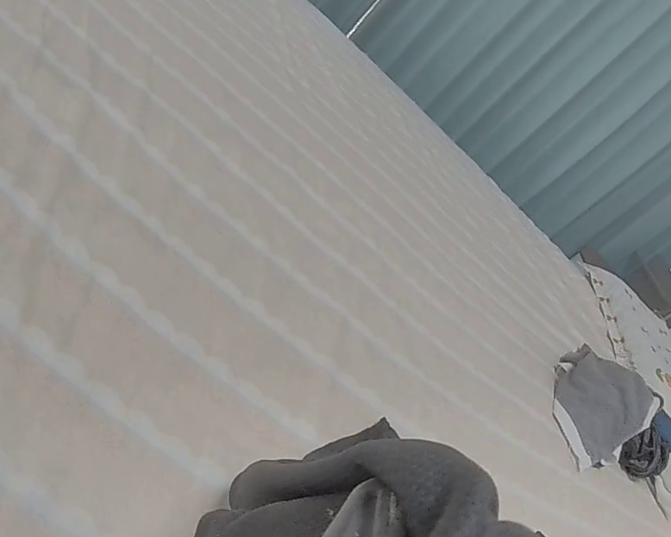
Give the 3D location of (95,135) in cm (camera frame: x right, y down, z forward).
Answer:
(-23.2, -12.4, 40.0)

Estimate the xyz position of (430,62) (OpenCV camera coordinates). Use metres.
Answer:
(0.345, -0.782, 1.575)

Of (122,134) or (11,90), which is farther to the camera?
(122,134)

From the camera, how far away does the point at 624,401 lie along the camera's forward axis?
637mm

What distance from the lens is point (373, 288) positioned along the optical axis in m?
0.549

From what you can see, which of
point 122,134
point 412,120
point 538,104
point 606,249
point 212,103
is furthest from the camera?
point 606,249

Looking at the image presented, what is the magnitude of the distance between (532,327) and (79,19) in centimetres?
89.2

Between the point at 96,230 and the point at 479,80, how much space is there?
156.9 centimetres

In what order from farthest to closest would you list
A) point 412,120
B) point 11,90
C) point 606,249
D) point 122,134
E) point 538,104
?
point 606,249 > point 538,104 > point 412,120 > point 122,134 > point 11,90

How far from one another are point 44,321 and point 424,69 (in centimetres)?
162.8

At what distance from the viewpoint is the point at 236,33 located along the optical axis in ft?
2.505

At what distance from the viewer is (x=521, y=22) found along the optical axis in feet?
4.594

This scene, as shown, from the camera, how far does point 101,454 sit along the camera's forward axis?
0.254 m

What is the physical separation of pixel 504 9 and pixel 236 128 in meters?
1.332

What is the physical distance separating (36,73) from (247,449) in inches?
15.76

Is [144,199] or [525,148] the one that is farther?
[525,148]

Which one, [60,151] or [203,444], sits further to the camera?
[60,151]

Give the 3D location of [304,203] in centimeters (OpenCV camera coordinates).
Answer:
(-4.1, -8.2, 56.5)

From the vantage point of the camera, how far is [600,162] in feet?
5.145

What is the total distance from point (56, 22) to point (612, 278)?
165.0cm

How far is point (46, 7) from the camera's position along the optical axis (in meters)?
0.445

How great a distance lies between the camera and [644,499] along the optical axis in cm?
69.2

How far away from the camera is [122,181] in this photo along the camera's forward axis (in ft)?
1.291
